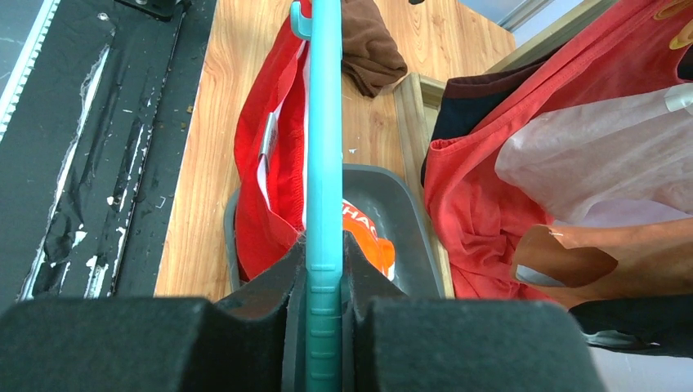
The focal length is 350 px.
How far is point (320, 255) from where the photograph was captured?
10.5 cm

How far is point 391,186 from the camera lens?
481 mm

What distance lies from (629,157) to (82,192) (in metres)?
0.534

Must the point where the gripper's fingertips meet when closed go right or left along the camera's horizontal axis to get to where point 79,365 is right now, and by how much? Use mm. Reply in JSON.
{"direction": "left", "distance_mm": 17}

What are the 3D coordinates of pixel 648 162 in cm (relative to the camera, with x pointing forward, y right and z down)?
(33.9, 29.7, -3.1)

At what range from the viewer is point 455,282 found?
1.689 ft

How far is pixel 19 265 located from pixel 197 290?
0.150 meters

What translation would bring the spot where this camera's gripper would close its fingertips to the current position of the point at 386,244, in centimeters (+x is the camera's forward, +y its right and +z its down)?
(31.5, 6.3, 4.7)

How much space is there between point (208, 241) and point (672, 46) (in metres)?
0.465

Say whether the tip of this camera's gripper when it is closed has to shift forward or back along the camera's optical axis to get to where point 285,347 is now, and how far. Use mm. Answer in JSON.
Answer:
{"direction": "back", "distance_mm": 79}

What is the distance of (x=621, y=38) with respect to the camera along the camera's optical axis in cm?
29.1

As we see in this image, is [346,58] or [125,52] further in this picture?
[346,58]

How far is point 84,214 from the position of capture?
0.342 meters

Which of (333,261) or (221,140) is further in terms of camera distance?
(221,140)

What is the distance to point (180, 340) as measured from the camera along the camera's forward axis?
3.3 cm

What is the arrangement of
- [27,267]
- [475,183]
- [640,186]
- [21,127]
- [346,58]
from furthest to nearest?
[346,58] → [475,183] → [640,186] → [21,127] → [27,267]

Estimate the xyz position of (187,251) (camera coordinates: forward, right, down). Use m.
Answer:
(0.378, -0.168, 0.062)

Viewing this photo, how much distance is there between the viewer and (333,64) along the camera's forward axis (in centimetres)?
12.6

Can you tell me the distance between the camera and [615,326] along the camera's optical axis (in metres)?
0.306

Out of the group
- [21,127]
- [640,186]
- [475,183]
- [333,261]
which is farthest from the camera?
[475,183]

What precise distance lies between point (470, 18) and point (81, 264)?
0.891 meters

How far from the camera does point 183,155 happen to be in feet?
1.349

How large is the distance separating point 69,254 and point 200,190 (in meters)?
0.135

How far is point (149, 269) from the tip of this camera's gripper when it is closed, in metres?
0.290

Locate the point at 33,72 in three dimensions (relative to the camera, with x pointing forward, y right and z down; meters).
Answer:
(0.355, -0.315, -0.124)

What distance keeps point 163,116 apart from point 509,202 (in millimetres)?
503
